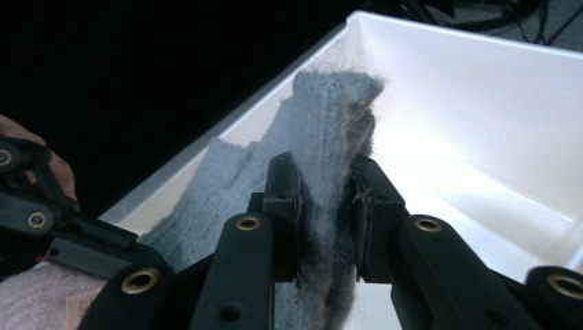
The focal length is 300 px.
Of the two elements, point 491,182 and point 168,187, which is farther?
point 491,182

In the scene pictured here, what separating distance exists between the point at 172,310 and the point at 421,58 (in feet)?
0.84

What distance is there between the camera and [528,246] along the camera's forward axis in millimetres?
240

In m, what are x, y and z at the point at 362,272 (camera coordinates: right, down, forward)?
(0.019, 0.029, 0.080)

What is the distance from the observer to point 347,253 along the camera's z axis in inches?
3.49

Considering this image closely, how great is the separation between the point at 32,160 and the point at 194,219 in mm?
146

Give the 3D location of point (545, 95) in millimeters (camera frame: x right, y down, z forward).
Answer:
(166, -45, 194)

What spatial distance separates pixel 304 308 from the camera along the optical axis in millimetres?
86

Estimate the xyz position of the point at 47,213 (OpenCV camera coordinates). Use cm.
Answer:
(-8.4, 1.7, 10.2)

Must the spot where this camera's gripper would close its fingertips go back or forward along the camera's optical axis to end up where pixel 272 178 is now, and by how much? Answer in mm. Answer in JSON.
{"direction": "back", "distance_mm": 21}

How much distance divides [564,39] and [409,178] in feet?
4.05

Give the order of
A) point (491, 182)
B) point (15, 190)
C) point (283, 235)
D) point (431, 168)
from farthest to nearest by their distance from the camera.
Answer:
point (431, 168), point (491, 182), point (15, 190), point (283, 235)

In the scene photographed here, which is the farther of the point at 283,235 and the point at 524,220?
the point at 524,220

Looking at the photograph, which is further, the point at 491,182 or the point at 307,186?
the point at 491,182

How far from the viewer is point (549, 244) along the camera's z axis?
9.32 inches

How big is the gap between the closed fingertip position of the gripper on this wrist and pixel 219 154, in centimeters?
14.9

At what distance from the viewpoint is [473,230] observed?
26.1 cm

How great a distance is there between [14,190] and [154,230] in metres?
0.15

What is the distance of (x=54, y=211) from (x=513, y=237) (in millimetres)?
308

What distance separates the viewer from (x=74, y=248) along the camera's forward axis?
3.99 inches

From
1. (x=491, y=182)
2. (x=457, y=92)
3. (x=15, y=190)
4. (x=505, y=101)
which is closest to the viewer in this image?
(x=15, y=190)

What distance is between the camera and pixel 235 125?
24.3 cm

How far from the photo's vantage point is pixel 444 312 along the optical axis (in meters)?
0.05

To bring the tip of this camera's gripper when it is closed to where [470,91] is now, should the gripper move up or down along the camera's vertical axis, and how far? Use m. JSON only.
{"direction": "up", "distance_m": 0.064}

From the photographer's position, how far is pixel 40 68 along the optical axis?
0.840 feet

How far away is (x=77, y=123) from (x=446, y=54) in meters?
0.34

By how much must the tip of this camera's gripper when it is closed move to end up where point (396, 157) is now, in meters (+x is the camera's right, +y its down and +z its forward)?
(0.107, -0.014, 0.215)
